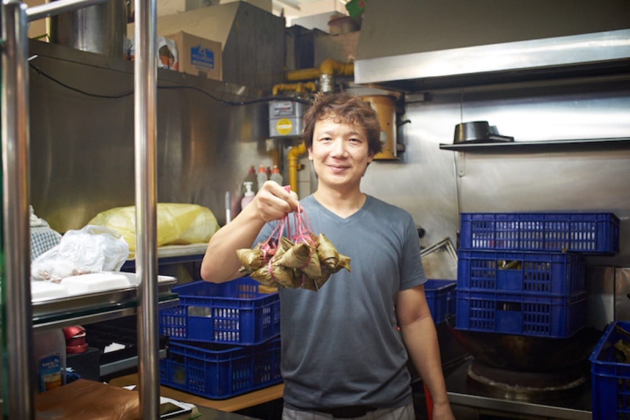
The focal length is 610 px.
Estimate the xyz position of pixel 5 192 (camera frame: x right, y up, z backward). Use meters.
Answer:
(-0.37, 0.02, -0.73)

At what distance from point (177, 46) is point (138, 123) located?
2.64m

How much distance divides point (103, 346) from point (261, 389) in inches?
38.8

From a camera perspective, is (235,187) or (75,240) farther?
(235,187)

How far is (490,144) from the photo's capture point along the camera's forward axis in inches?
131

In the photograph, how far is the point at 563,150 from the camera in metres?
3.40

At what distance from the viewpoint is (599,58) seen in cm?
271

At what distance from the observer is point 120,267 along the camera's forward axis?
1.38m

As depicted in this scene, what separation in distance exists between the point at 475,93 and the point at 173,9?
2.18 meters

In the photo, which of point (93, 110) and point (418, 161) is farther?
point (418, 161)

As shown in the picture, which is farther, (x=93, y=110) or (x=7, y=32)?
(x=93, y=110)

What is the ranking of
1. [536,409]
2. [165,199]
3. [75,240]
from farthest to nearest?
[165,199] > [536,409] > [75,240]

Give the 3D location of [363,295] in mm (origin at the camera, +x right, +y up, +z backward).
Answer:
(142, -251, -1807)

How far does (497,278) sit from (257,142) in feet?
6.16

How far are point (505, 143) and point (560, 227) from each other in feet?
2.09

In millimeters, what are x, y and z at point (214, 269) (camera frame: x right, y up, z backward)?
(-284, -167, -1724)

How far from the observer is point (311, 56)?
434 cm

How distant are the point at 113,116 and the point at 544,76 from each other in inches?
90.2

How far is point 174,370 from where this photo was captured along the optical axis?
8.73ft

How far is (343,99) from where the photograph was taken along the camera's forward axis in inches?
76.2

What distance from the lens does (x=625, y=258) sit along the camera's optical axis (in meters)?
3.24

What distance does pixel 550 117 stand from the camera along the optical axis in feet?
11.3

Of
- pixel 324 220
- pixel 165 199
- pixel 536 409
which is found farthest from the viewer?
pixel 165 199
